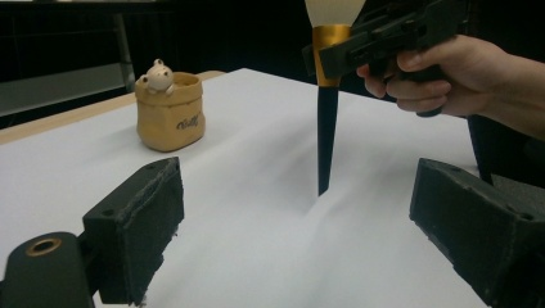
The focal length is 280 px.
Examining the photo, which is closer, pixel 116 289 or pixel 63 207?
pixel 116 289

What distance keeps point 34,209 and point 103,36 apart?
5.215 feet

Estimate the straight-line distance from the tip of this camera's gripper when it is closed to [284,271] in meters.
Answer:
0.13

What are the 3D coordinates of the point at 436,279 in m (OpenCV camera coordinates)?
(0.128, 0.098, 0.216)

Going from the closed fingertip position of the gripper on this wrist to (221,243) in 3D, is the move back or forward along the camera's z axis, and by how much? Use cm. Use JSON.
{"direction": "forward", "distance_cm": 11.8}

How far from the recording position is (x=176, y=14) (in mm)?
1696

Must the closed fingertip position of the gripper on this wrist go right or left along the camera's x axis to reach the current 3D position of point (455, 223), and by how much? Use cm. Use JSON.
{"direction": "right", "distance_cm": 4.5}

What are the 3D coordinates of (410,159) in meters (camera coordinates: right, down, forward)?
(0.182, 0.007, 0.368)

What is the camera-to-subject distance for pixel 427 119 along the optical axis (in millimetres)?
486

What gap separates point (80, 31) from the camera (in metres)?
1.42

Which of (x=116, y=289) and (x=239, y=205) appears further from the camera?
(x=239, y=205)

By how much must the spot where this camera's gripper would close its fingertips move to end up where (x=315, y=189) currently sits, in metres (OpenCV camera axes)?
(0.037, 0.030, 0.188)

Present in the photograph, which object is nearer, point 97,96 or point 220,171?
point 220,171

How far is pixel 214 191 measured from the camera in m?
0.29

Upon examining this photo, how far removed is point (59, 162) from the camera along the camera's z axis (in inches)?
12.21

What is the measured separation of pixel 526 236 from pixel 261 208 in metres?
0.22

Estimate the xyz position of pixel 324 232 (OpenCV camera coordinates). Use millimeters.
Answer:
(46, 70, 249)

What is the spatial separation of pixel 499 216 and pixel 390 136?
1.219 ft

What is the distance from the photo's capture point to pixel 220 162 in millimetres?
331

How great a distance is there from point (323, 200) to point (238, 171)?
0.10 meters

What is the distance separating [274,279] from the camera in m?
0.21

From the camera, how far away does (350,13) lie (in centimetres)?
23.1

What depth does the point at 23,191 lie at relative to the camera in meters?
0.27

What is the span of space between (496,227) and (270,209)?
211mm

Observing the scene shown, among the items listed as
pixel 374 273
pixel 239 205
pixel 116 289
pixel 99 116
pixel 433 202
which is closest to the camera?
pixel 116 289

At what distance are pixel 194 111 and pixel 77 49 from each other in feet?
4.97

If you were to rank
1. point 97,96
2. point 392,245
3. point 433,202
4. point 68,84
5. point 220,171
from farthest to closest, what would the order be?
point 97,96
point 68,84
point 220,171
point 392,245
point 433,202
